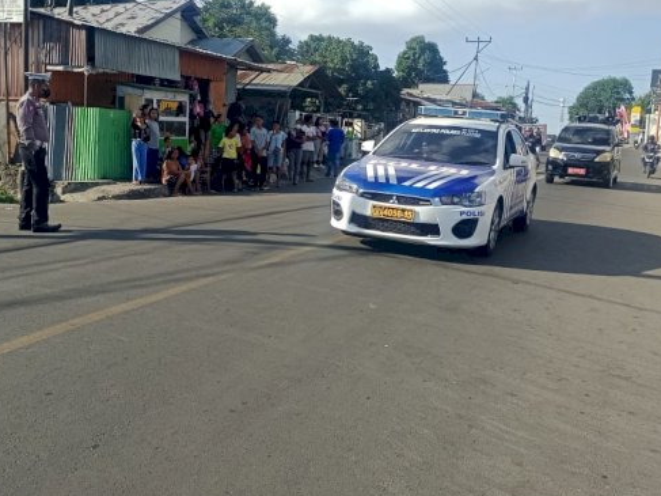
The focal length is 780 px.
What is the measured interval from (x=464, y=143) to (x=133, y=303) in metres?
5.34

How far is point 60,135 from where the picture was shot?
51.7ft

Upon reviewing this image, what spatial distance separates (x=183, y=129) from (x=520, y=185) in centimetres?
989

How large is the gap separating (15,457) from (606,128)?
24520 mm

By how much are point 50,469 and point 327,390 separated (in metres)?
1.71

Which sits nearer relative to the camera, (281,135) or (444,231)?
(444,231)

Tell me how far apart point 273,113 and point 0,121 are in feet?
44.2

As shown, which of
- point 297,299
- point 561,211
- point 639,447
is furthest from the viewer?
point 561,211

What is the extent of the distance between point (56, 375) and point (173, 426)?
969 millimetres

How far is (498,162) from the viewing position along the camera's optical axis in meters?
9.68

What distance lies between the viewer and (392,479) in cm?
357

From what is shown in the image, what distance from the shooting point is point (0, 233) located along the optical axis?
9209 mm

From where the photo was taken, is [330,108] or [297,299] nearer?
[297,299]

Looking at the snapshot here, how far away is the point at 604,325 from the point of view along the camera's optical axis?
6.76 m

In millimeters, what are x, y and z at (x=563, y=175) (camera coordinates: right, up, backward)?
(7061, 2192, -24051)

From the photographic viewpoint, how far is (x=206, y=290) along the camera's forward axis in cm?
681

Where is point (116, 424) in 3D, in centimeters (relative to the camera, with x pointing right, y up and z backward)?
(-106, -87, -388)

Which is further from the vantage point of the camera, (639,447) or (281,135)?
(281,135)

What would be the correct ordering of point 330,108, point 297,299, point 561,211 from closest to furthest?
1. point 297,299
2. point 561,211
3. point 330,108

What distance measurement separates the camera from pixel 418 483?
356 centimetres

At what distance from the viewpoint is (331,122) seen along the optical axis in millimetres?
29696

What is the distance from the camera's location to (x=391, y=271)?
8.29 metres

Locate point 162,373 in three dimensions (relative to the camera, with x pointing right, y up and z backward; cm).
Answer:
(-100, -74, -465)
